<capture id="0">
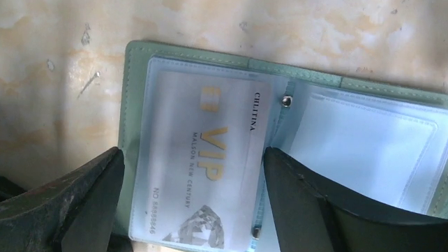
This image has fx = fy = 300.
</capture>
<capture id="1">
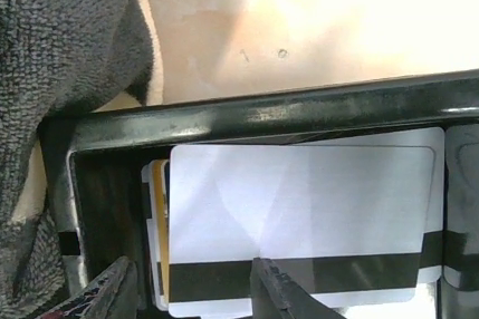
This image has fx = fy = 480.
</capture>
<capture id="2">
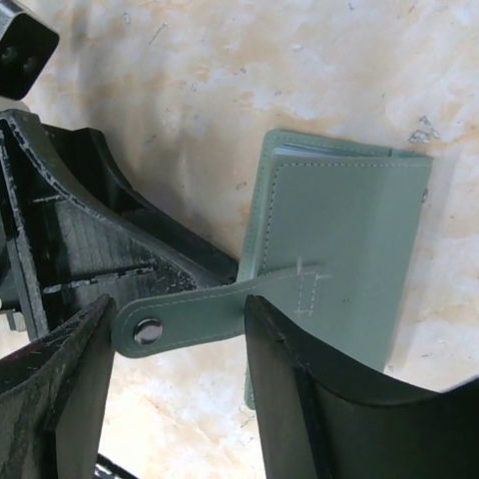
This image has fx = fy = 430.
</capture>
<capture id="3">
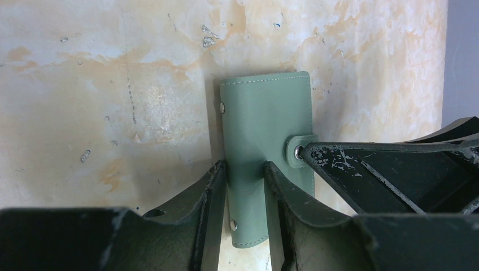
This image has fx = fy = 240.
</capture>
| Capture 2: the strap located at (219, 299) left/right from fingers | 0.5 inches right |
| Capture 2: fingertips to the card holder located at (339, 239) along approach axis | 1.4 inches |
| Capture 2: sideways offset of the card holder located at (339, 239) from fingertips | 2.5 inches right |
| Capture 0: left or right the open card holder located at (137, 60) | Left |
